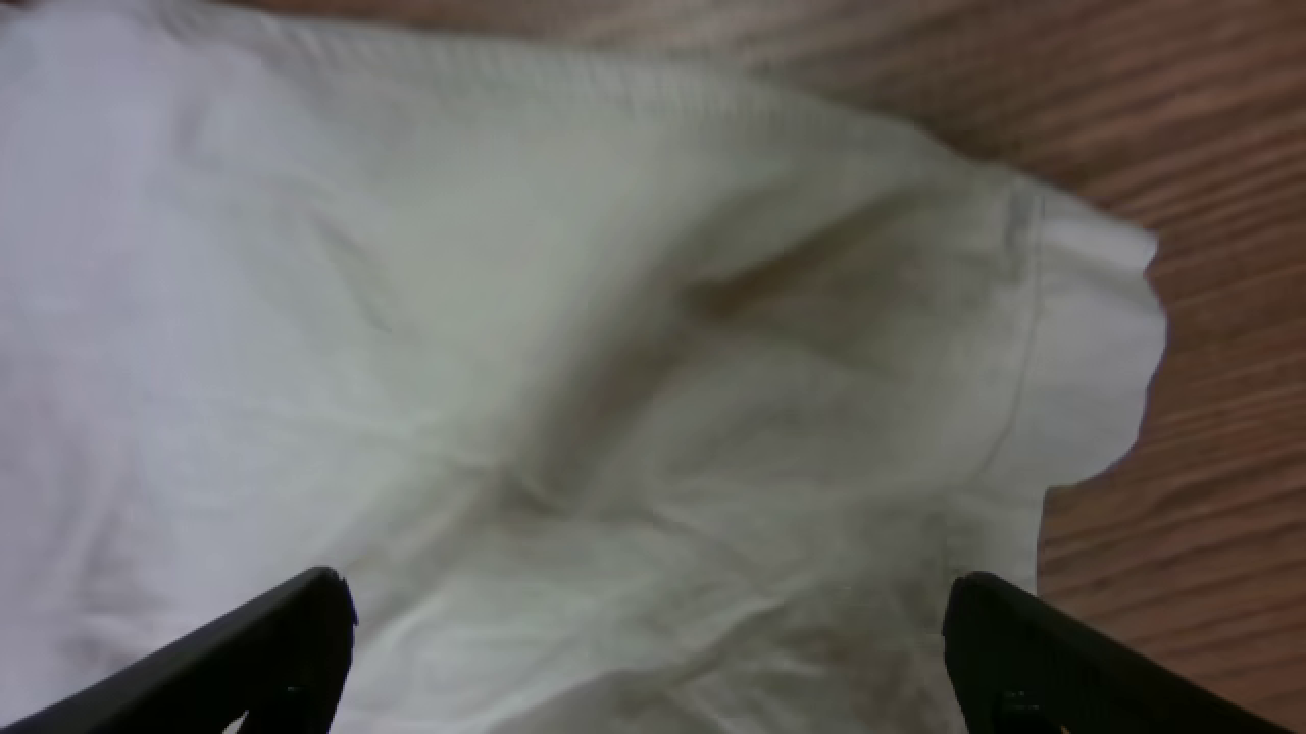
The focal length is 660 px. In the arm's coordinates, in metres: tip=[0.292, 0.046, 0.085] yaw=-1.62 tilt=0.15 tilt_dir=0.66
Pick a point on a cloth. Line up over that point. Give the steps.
Cloth: at (574, 337)
Where the gripper would land: (683, 383)
Error right in the image ≈ -0.032 m
Error up in the image ≈ 0.012 m
Image right, in the arm's axes = (cos(yaw), sin(yaw)) = (cos(-1.62), sin(-1.62)) = (-0.049, -0.999)
Image up, in the arm's axes = (-sin(yaw), cos(yaw)) = (0.999, -0.049)
Move = error right × image right + error up × image up = -0.032 × (-0.049, -0.999) + 0.012 × (0.999, -0.049) = (0.014, 0.031) m
Target = tip + move = (0.292, 0.046) + (0.014, 0.031) = (0.306, 0.077) m
Distance to move = √(0.014² + 0.031²) = 0.034 m
Lined up already (within 0.02 m)? 0.034 ≥ 0.02, so no
